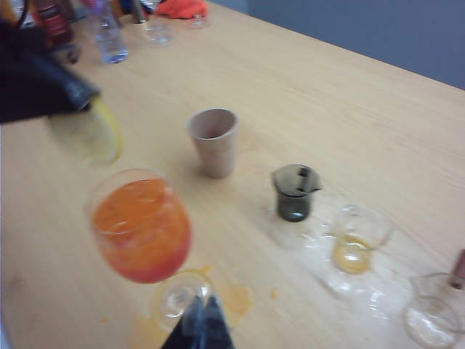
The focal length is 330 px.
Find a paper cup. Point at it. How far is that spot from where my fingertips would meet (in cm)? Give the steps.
Where the fingertips would meet: pixel (205, 302), depth ≈ 9.6 cm
Paper cup: pixel (213, 142), depth ≈ 46.8 cm
Ahead = object depth − fingertip depth = 46.8 − 9.6 = 37.2 cm
Right of the fingertips ≈ -2.4 cm
Down from the fingertips ≈ -8.1 cm
Straight-line distance = √(ahead² + right² + down²) = √(37.2² + (-2.4)² + (-8.1)²) = 38.1 cm
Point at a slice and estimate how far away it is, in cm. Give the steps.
Position in the image: (90, 132)
Opposite edges: (77, 112), (102, 165)
Size in the image = √((102 − 77)² + (165 − 112)²) = 59 px
Actual size ≈ 4.2 cm
Distance from the camera = focal length × actual size ÷ size in the image = 330 × 4.2 ÷ 59 = 23.5 cm
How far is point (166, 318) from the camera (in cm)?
38.8
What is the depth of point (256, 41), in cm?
84.8
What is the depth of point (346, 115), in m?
0.609
